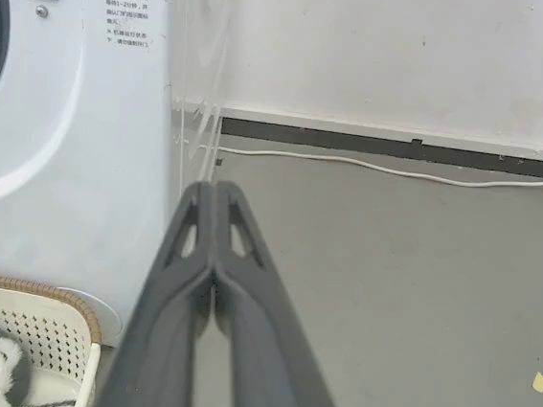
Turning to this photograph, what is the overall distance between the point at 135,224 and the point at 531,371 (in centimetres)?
59.1

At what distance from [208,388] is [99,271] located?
7.74 inches

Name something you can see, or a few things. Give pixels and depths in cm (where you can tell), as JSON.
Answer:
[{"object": "small yellow scrap", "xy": [540, 380], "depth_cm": 69.7}, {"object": "white cable", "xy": [404, 173]}]

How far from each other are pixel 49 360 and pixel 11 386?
0.07 metres

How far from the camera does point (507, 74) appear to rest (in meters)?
0.88

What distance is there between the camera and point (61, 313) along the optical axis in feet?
1.64

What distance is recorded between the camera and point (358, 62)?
86.8 centimetres

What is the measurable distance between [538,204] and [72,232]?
871mm

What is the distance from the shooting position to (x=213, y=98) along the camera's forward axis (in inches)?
25.86

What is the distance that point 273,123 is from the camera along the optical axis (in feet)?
3.13

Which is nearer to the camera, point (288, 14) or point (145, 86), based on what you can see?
point (145, 86)

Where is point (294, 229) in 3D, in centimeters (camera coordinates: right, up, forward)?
(3.6, -4.2, 82.6)

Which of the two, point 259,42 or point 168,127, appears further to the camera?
point 259,42

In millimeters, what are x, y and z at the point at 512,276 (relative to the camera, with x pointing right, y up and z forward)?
(385, -115, 826)

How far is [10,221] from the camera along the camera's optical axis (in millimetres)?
438

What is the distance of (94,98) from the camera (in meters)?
0.34

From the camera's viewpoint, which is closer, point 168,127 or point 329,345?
point 168,127

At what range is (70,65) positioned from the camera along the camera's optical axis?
1.105 ft
